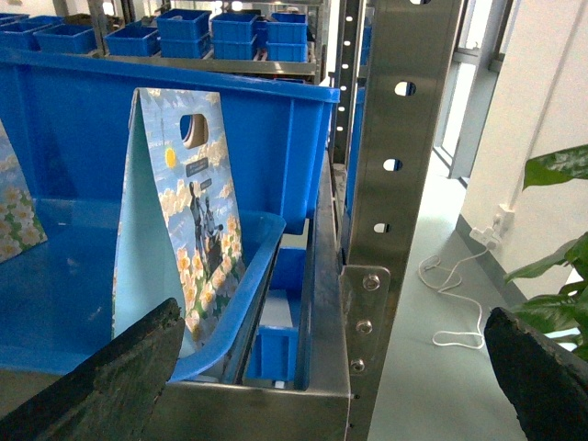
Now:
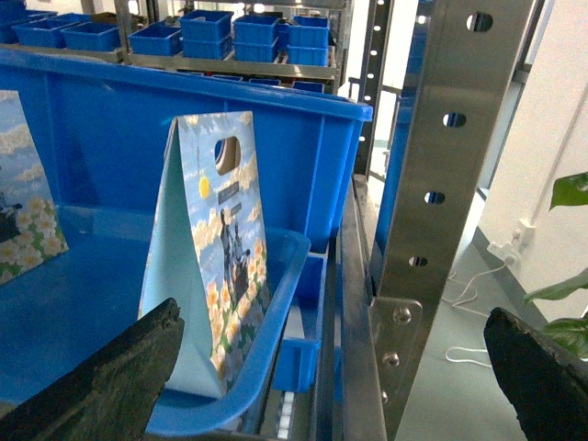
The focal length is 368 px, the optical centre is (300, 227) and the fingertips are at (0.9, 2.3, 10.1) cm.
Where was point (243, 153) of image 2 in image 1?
[211, 131]
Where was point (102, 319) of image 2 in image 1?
[83, 300]
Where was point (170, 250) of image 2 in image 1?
[140, 219]
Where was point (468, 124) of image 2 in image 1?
[417, 93]
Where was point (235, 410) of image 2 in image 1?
[206, 362]
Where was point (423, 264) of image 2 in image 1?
[387, 230]
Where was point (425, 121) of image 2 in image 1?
[378, 91]
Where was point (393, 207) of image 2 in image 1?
[355, 176]
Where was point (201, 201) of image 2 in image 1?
[168, 171]
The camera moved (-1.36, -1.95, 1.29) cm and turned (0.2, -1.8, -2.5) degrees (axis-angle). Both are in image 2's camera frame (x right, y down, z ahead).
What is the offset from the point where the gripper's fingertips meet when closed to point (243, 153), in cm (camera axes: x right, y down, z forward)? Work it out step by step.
Same point in image 1: (211, 131)
Lens distortion: small
Corrected for the turn = (211, 131) rotated by (-0.2, 1.8, 2.5) degrees = (227, 130)
Shift in y = 130 - 153 = -23 px
Pixels from centre = 130 - 227 = -97 px
Depth = (focal length * move down - pixels from centre * move ahead) / shift = (368 * (-1.95) - (-97) * 1.29) / (-23) = (-717.6 - (-125.13)) / (-23) = -592.47 / (-23) = 25.8 cm
Right of the camera = (x - centre x) * depth / focal length = (243 - 300) * 25.8 / 368 = -4.0 cm
Down from the camera = (y - centre y) * depth / focal length = (153 - 227) * 25.8 / 368 = -5.2 cm
From the fingertips = (right, down, depth) - fingertips = (-4.0, -5.2, 25.8) - (0.9, 2.3, 10.1) = (-4.9, -7.5, 15.7) cm
Would the fingertips close on that exact spot? no
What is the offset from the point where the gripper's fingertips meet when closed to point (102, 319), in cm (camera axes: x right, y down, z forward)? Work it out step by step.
Same point in image 1: (83, 300)
Lens distortion: small
Corrected for the turn = (83, 300) rotated by (-0.2, 1.8, 2.5) degrees = (95, 291)
Shift in y = 291 - 319 = -28 px
Pixels from centre = 291 - 227 = 64 px
Depth = (focal length * move down - pixels from centre * move ahead) / shift = (368 * (-1.95) - 64 * 1.29) / (-28) = (-717.6 - 82.56) / (-28) = -800.16 / (-28) = 28.6 cm
Right of the camera ≈ -15.6 cm
Down from the camera ≈ 7.2 cm
From the fingertips = (right, down, depth) - fingertips = (-15.6, 7.2, 28.6) - (0.9, 2.3, 10.1) = (-16.5, 4.9, 18.5) cm
Would the fingertips close on that exact spot? no
